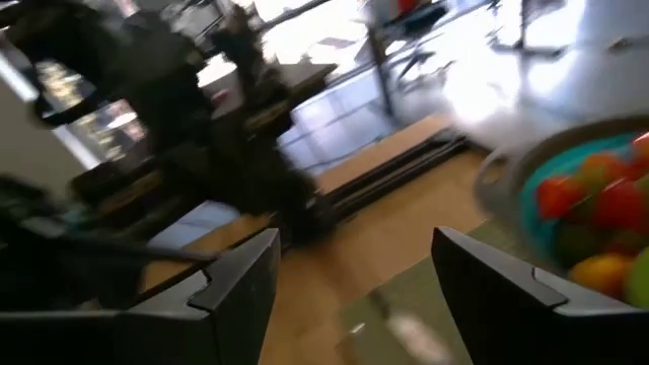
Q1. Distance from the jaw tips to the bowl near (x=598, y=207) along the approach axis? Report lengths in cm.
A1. 9.8

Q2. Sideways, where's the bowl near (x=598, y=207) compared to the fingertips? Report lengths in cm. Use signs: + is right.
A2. 16.4

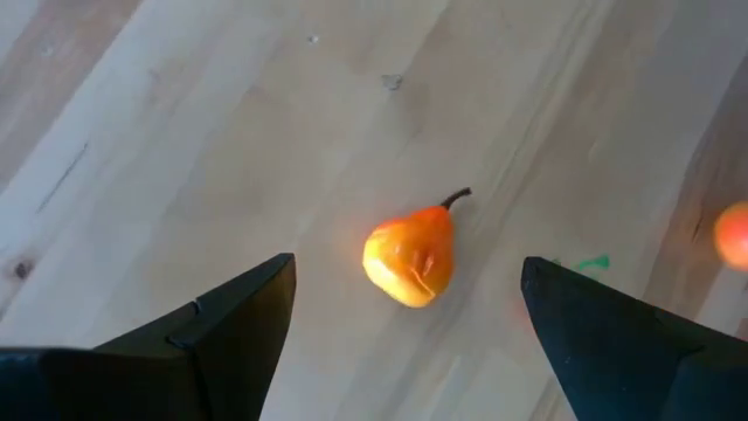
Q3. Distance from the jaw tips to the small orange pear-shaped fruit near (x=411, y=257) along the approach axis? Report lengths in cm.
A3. 1.2

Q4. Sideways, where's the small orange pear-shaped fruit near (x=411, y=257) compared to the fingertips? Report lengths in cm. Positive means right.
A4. 0.1

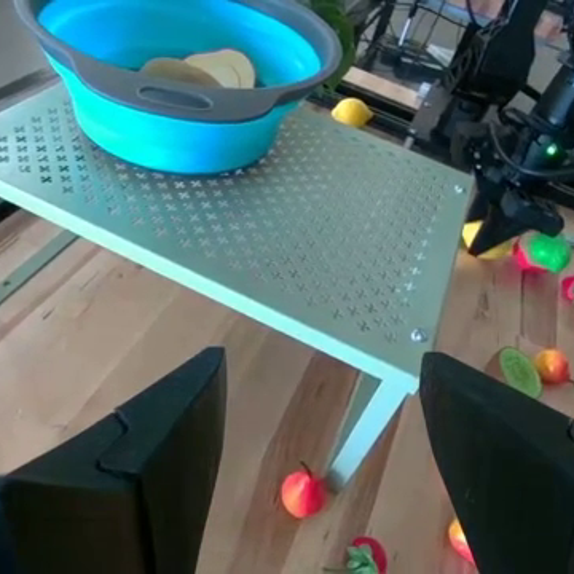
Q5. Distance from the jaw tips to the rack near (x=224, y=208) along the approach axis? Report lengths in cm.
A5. 23.0

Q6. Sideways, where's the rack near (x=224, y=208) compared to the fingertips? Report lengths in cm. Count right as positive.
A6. -4.4

